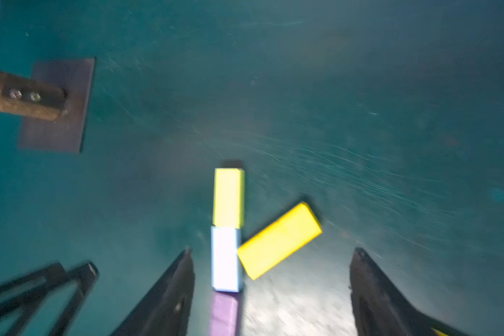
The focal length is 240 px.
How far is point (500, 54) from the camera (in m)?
0.24
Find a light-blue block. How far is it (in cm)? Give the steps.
Location: (226, 268)
Edges: (211, 259), (238, 259)
Span in pixels = 238 − 211 = 27 px
Physical span ≈ 3.1 cm
Depth = focal length × physical span / span in pixels = 240 × 3.1 / 27 = 27.6 cm
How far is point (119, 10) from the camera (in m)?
0.40
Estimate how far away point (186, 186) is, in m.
0.32
